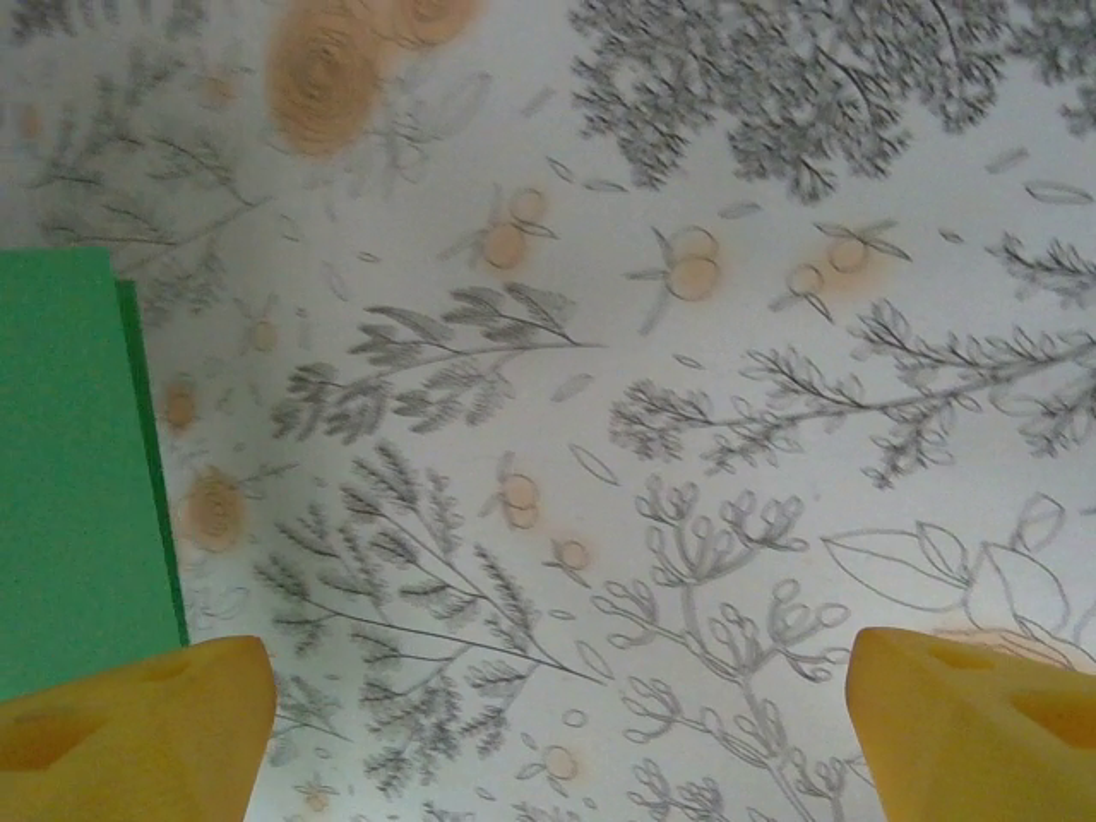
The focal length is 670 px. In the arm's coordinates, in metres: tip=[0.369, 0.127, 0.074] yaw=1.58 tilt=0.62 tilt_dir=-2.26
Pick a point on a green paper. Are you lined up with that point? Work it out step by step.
Green paper: pixel (89, 586)
Spot straight below the gripper: (692, 556)
Gap right in the image ≈ -0.102 m
Gap up in the image ≈ 0.000 m
Image right, in the arm's axes = (cos(yaw), sin(yaw)) = (cos(1.58), sin(1.58)) = (-0.009, 1.000)
Image up, in the arm's axes = (-sin(yaw), cos(yaw)) = (-1.000, -0.009)
Move = gap right · image right + gap up · image up = -0.102 · (-0.009, 1.000) + 0.000 · (-1.000, -0.009) = (0.001, -0.102) m
New position = tip + move = (0.369, 0.127) + (0.001, -0.102) = (0.370, 0.025) m
Length of the move = √(0.001² + (-0.102)²) = 0.102 m
Lined up (within 0.02 m)? 0.102 ≥ 0.02, so no
